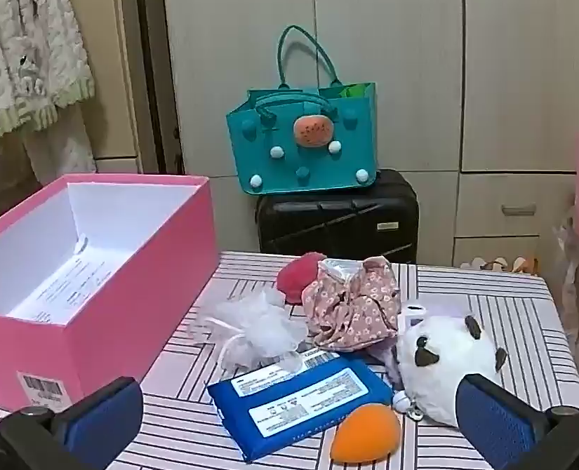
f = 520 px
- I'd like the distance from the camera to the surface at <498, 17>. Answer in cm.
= 110.0
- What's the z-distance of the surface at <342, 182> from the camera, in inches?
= 43.8
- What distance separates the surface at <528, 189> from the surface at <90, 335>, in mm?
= 1228
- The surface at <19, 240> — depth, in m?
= 0.532
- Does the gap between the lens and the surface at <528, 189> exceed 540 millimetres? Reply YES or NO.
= YES
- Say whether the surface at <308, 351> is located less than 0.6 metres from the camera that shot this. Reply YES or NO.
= YES
